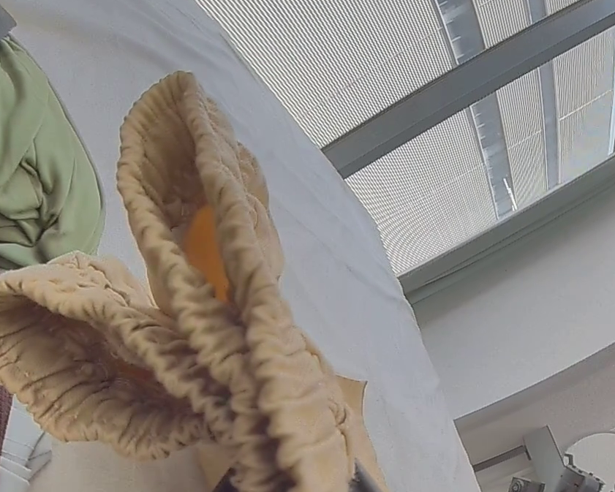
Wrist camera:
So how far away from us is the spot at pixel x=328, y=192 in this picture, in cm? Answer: 107.7 cm
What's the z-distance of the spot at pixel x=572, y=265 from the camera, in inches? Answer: 74.9 in
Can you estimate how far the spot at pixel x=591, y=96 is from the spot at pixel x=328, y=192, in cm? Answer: 165.7 cm
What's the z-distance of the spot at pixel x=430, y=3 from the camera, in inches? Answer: 47.3 in
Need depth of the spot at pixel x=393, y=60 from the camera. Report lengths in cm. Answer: 136.0 cm
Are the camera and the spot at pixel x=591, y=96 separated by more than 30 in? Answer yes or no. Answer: yes
